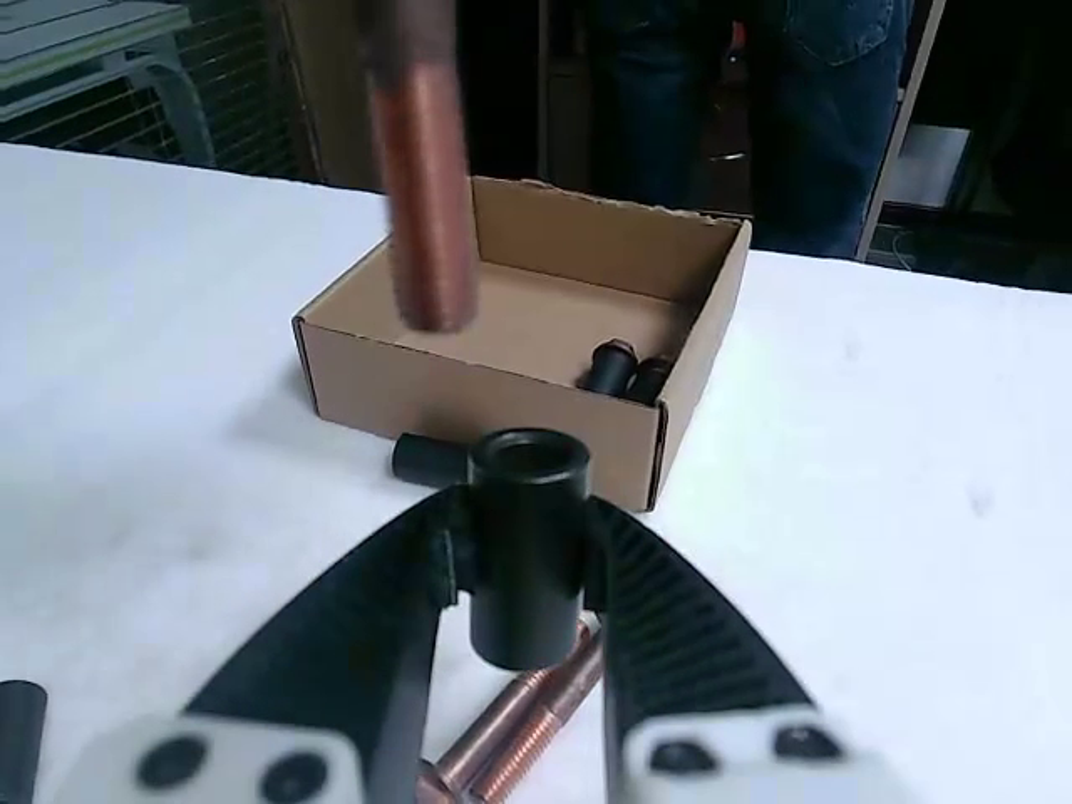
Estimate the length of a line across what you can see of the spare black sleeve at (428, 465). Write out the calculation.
Real span ≈ 1.9 cm
Edges: (425, 486), (434, 439)
Span in pixels = sqrt((434 - 425)^2 + (486 - 439)^2) = 48 px
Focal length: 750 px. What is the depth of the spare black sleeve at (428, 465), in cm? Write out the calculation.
Depth = focal length * real span / span in pixels = 750 * 1.9 / 48 = 29.7 cm
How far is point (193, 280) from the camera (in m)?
0.415
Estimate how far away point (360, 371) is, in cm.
30.1
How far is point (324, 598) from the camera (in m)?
0.104
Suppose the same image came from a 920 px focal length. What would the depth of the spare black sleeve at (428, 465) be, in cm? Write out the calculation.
Depth = focal length * real span / span in pixels = 920 * 1.9 / 48 = 36.4 cm
